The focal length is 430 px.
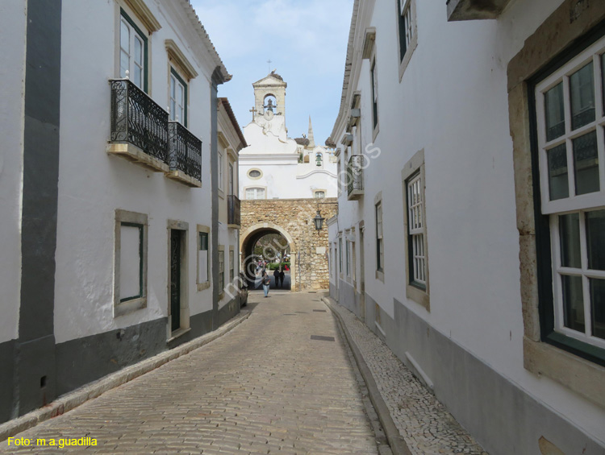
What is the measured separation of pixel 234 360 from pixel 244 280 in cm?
1209

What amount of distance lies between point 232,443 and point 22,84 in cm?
393

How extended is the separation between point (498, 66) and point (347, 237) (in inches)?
465

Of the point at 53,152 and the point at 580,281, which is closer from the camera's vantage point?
the point at 580,281

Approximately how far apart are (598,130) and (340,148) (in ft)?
48.0

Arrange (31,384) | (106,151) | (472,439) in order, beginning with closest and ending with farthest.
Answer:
(472,439)
(31,384)
(106,151)

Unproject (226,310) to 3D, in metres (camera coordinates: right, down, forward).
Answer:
(-2.24, 2.44, 12.59)

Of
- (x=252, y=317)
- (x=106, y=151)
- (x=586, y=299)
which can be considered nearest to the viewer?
(x=586, y=299)

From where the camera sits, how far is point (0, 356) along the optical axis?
3.84 metres

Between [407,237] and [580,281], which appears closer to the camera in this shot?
[580,281]

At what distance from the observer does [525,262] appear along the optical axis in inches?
102

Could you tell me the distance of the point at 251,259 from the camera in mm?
29453

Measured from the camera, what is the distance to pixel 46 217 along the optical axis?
4.51 meters

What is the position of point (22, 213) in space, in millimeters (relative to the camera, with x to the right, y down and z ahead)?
(-2715, -141, 4156)

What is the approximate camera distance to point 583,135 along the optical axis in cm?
215

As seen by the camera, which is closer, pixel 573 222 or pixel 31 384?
pixel 573 222

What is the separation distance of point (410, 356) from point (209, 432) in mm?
3036

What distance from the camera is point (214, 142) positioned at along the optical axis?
36.0 feet

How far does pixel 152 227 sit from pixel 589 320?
6.38 m

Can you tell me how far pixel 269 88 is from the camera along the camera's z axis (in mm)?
41000

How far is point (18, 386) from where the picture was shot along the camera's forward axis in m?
4.02

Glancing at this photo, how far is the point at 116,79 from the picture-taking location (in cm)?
584

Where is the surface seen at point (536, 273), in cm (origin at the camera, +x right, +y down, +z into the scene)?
(136, 27, 250)
